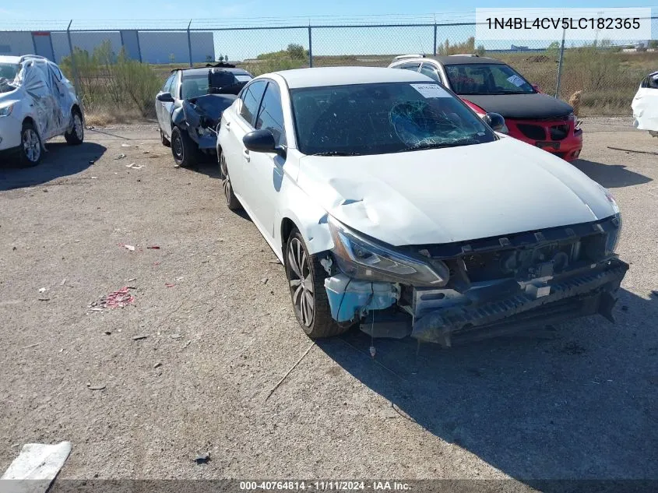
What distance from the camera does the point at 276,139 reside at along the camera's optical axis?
457 cm

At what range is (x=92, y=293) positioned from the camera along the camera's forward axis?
479cm

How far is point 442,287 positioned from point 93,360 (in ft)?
7.60

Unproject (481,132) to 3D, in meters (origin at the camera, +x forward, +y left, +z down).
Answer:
(4.71, -1.26, -0.94)

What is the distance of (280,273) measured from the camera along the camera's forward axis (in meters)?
5.07

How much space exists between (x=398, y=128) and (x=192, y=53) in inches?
599

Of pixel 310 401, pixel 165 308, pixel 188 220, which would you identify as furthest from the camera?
pixel 188 220

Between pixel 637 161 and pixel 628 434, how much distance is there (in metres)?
7.87

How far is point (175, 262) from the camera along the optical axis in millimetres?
5418

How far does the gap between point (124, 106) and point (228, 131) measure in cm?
1223

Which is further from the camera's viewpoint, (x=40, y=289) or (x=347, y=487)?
(x=40, y=289)

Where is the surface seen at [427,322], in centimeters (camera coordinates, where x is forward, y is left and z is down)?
(308, -53, 41)

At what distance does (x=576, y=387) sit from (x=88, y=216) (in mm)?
5841

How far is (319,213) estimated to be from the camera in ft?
11.5

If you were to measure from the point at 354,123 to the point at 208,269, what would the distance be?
191cm

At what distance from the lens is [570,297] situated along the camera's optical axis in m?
3.36

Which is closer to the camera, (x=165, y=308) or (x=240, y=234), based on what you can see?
(x=165, y=308)

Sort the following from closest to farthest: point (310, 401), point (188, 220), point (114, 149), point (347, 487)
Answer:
point (347, 487) < point (310, 401) < point (188, 220) < point (114, 149)

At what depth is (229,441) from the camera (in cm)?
296

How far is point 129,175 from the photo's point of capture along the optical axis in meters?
9.23

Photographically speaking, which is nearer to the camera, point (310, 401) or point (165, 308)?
point (310, 401)

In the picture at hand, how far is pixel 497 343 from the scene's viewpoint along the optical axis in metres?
3.79

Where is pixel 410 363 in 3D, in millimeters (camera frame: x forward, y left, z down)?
(3607, -517, 738)
